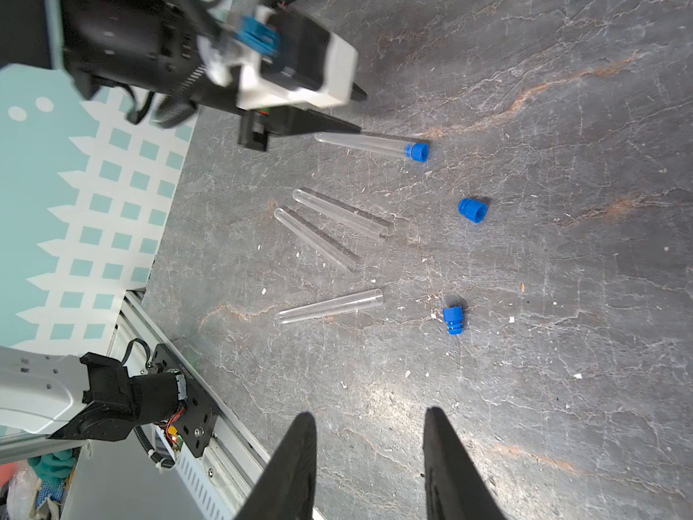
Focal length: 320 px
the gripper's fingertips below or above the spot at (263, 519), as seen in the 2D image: above
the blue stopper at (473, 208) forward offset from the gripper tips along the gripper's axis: 19cm
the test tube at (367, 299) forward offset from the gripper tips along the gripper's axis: 21cm
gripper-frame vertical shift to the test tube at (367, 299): 10cm down
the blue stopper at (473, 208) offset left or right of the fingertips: 9cm right
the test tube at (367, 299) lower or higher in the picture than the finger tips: higher
